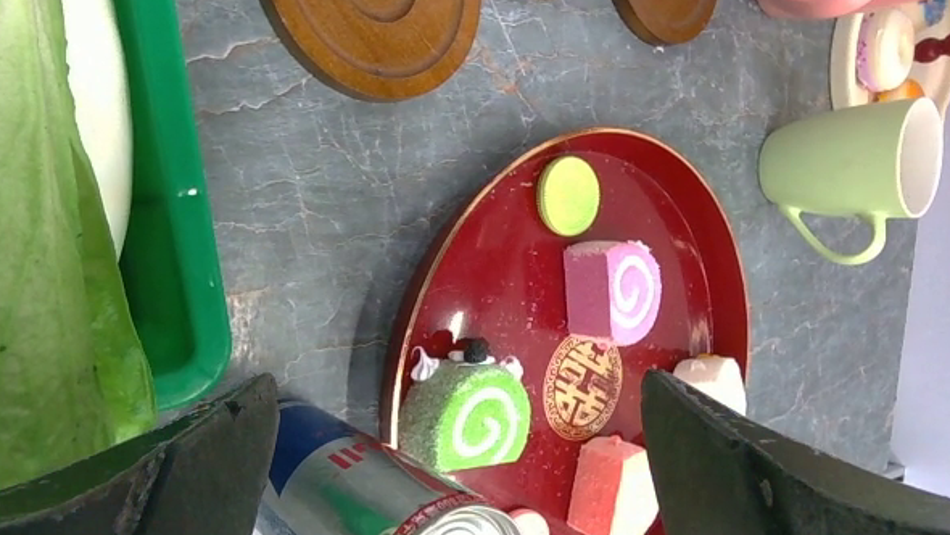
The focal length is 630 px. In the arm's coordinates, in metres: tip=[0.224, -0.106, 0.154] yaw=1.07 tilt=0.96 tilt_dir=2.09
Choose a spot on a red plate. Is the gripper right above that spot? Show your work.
Red plate: pixel (490, 277)
Spot straight below the gripper: (252, 324)
Gap right in the image ~ 0.126 m
Gap up in the image ~ 0.016 m
Image right, in the arm's axes = (cos(yaw), sin(yaw)) = (cos(1.07), sin(1.07)) = (0.480, 0.877)
Image up, in the arm's axes = (-sin(yaw), cos(yaw)) = (-0.877, 0.480)
Move = gap right * image right + gap up * image up = 0.126 * (0.480, 0.877) + 0.016 * (-0.877, 0.480) = (0.046, 0.118) m
Goal = tip + move = (0.224, -0.106) + (0.046, 0.118) = (0.270, 0.012) m
Length of the move = sqrt(0.046**2 + 0.118**2) = 0.127 m
Lined up (within 0.02 m)? 0.127 >= 0.02, so no
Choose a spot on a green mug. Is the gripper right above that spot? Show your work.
Green mug: pixel (865, 163)
Spot straight below the gripper: (252, 324)
Gap right in the image ~ 0.389 m
Gap up in the image ~ 0.090 m
Image right, in the arm's axes = (cos(yaw), sin(yaw)) = (cos(1.07), sin(1.07)) = (0.480, 0.877)
Image up, in the arm's axes = (-sin(yaw), cos(yaw)) = (-0.877, 0.480)
Move = gap right * image right + gap up * image up = 0.389 * (0.480, 0.877) + 0.090 * (-0.877, 0.480) = (0.108, 0.384) m
Goal = tip + move = (0.224, -0.106) + (0.108, 0.384) = (0.332, 0.278) m
Length of the move = sqrt(0.108**2 + 0.384**2) = 0.399 m
Lined up (within 0.02 m)? 0.399 >= 0.02, so no
